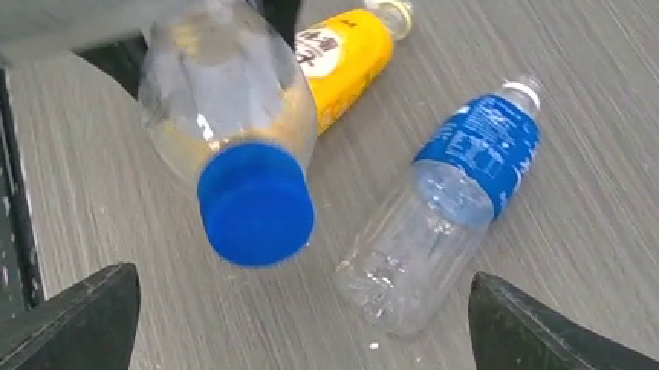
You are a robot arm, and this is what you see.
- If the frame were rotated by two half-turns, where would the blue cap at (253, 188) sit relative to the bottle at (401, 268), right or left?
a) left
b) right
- a
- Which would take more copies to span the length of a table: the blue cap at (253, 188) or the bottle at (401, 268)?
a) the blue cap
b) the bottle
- a
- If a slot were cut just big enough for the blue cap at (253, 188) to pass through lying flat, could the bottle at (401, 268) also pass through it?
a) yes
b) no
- b
